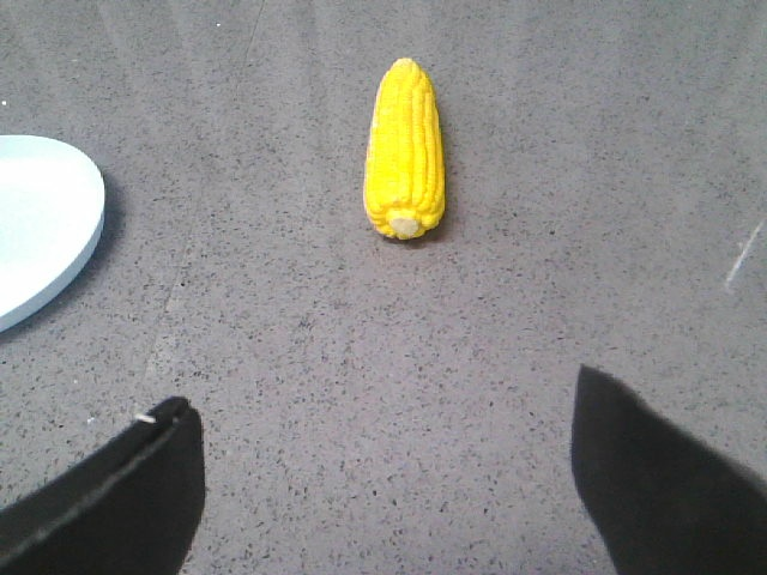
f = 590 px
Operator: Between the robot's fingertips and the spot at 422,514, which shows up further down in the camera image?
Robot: the spot at 422,514
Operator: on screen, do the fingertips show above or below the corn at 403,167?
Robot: below
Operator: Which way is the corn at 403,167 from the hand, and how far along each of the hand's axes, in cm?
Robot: right: 0.9 / up: 0.5 / forward: 26.4
